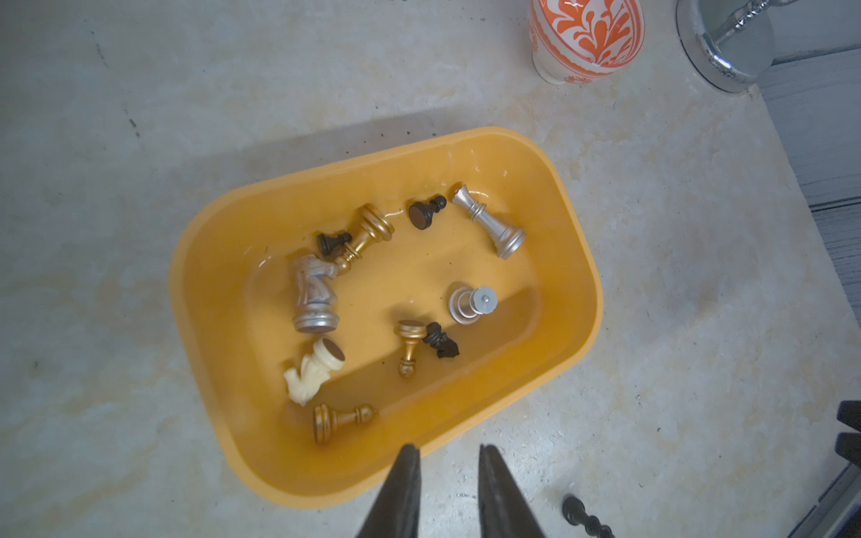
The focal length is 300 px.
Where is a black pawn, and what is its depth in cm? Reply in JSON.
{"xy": [423, 211], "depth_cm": 23.4}
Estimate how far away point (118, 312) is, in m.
0.19
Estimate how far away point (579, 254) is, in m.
0.22
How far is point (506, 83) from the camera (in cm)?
29.8
